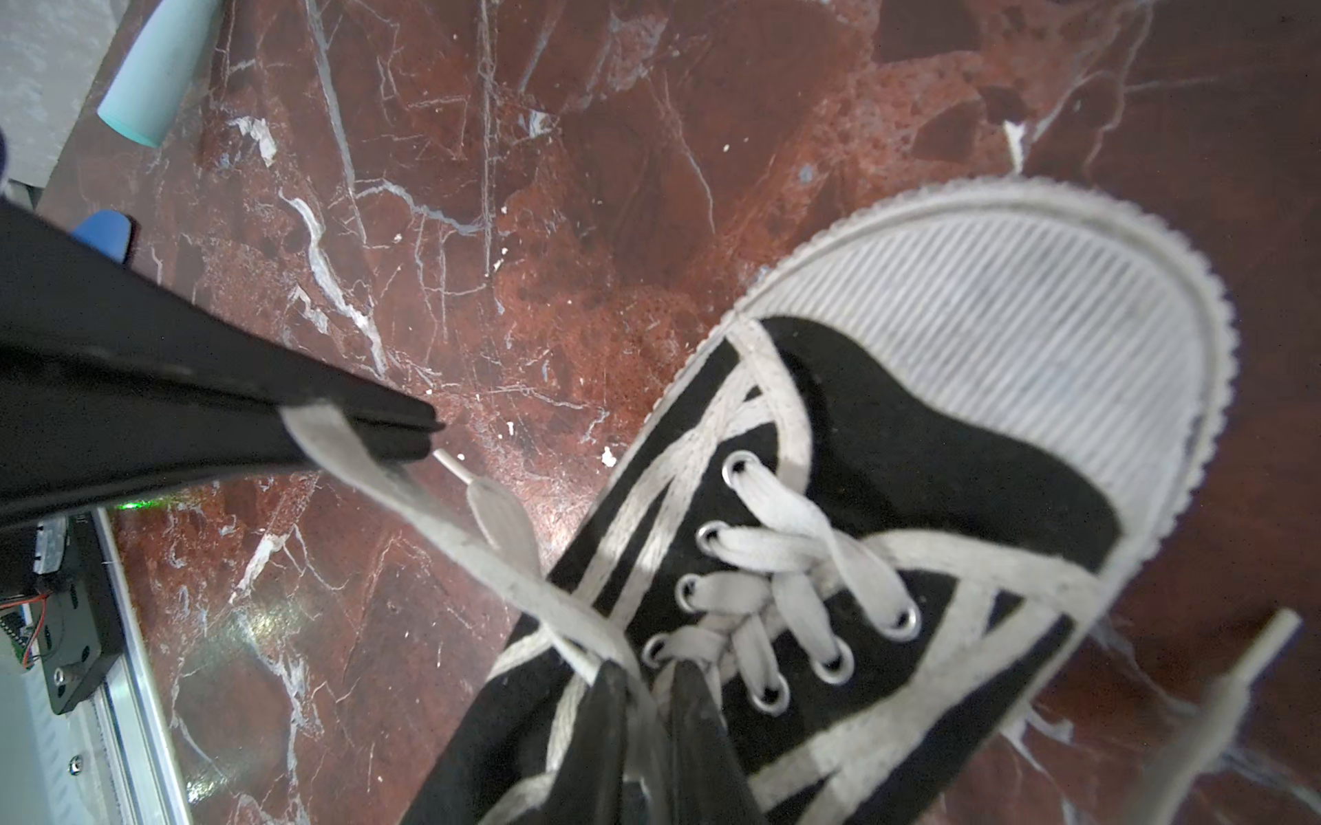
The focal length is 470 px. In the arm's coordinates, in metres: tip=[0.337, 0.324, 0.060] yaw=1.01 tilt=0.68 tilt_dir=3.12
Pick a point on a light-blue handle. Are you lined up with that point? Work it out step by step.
Light-blue handle: at (140, 107)
Going straight down, the gripper lands at: (640, 679)
Error right in the image ≈ -0.312 m
Error up in the image ≈ 0.229 m
Image right, in the arm's axes = (cos(yaw), sin(yaw)) = (cos(1.01), sin(1.01)) = (0.532, 0.847)
Image up, in the arm's axes = (-sin(yaw), cos(yaw)) = (-0.847, 0.532)
Move = error right * image right + error up * image up = -0.312 * (0.532, 0.847) + 0.229 * (-0.847, 0.532) = (-0.360, -0.142) m
Target = tip + move = (0.337, 0.324) + (-0.360, -0.142) = (-0.023, 0.182) m
Length of the move = sqrt((-0.360)^2 + (-0.142)^2) = 0.387 m
Lined up (within 0.02 m)? 0.387 >= 0.02, so no
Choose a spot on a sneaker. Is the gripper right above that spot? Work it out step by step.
Sneaker: at (910, 468)
Going straight down, the gripper lands at: (640, 679)
Error right in the image ≈ 0.052 m
Error up in the image ≈ 0.040 m
Image right, in the arm's axes = (cos(yaw), sin(yaw)) = (cos(1.01), sin(1.01)) = (0.532, 0.847)
Image up, in the arm's axes = (-sin(yaw), cos(yaw)) = (-0.847, 0.532)
Move = error right * image right + error up * image up = 0.052 * (0.532, 0.847) + 0.040 * (-0.847, 0.532) = (-0.006, 0.065) m
Target = tip + move = (0.337, 0.324) + (-0.006, 0.065) = (0.331, 0.389) m
Length of the move = sqrt((-0.006)^2 + 0.065^2) = 0.065 m
Lined up (within 0.02 m)? 0.065 >= 0.02, so no
